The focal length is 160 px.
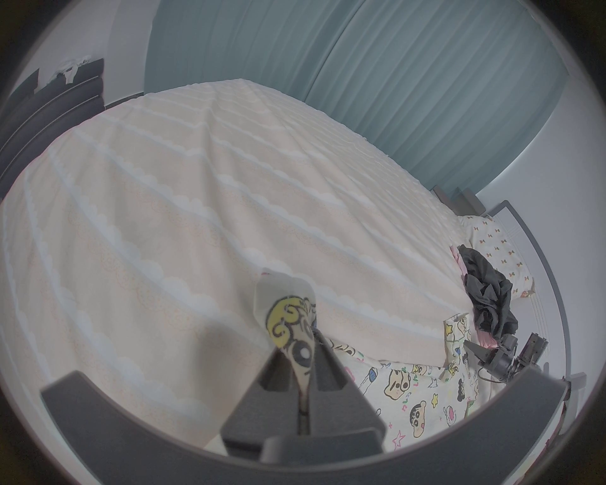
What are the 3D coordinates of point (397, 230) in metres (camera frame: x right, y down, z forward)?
(0.211, -0.027, 0.332)

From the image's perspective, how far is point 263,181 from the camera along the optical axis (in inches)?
9.00

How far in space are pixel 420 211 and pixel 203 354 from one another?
691 millimetres

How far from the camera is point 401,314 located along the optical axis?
0.21 m

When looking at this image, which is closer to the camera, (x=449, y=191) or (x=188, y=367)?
(x=188, y=367)

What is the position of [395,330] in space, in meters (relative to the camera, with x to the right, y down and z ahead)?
(0.125, 0.119, 0.186)

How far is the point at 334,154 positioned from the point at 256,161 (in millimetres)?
256

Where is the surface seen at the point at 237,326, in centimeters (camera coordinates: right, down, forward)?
(-5.2, 6.8, 11.8)

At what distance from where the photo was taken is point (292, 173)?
0.27 m

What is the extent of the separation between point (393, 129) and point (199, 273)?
141.4 cm

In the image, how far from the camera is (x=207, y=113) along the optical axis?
28.1 centimetres

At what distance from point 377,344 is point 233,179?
27.8cm

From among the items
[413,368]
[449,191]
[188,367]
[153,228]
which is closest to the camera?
[188,367]

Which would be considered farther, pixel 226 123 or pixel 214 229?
pixel 226 123

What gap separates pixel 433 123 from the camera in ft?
2.69

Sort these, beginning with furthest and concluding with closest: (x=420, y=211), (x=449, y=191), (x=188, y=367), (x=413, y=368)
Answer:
(x=449, y=191) > (x=420, y=211) > (x=413, y=368) > (x=188, y=367)

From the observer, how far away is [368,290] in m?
0.20

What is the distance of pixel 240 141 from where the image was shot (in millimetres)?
264

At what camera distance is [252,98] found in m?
0.46

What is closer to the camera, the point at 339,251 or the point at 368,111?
the point at 339,251

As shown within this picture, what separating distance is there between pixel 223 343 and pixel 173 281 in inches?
2.62

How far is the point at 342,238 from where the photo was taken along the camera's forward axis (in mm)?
234

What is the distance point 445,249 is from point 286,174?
0.58 meters
